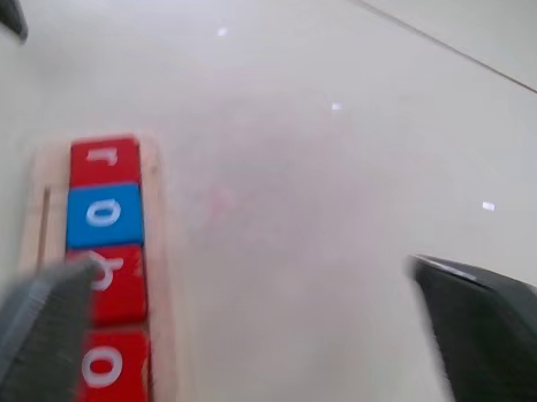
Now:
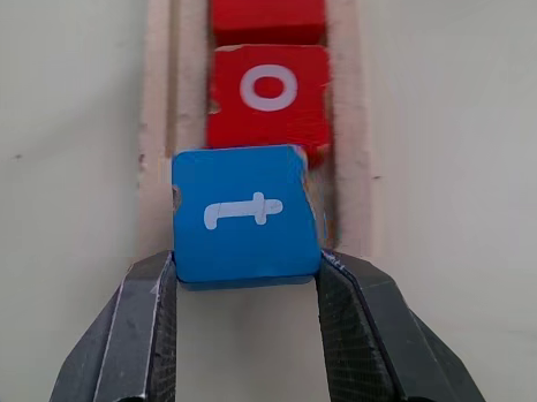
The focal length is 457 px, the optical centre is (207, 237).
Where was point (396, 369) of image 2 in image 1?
on the gripper
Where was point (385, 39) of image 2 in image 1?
[192, 317]
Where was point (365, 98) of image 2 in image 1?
[177, 366]
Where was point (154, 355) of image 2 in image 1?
on the gripper
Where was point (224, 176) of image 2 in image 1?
out of view
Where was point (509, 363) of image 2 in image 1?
out of view
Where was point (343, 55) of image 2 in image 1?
[161, 333]
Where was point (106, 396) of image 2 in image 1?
on the gripper
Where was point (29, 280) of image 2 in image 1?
out of view
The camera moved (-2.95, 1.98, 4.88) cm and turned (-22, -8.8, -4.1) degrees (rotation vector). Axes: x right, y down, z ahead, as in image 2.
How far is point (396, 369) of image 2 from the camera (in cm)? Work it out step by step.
In image 1: it moves with the camera, so can't triangulate
Depth ≈ 6.1 cm
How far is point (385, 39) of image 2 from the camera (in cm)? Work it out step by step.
In image 1: (192, 317)
Lens distortion: small
Corrected for the turn = (192, 317) rotated by (22, 8.8, 4.1) degrees = (264, 140)
Disparity in x = 264 - 385 = -121 px
Pixels from centre = 264 - 207 = 57 px
Depth = (focal length · move right - pixels from centre · move ahead) / disparity = (457 · (-2.95) - 57 · 4.88) / (-121) = (-1348.15 - 278.16) / (-121) = -1626.31 / (-121) = 13.4 cm
